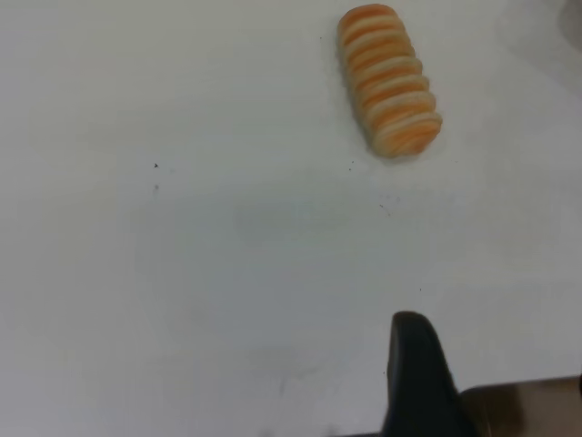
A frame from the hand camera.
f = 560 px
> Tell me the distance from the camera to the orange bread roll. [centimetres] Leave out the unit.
46.0
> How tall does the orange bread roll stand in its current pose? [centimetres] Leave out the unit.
4.1
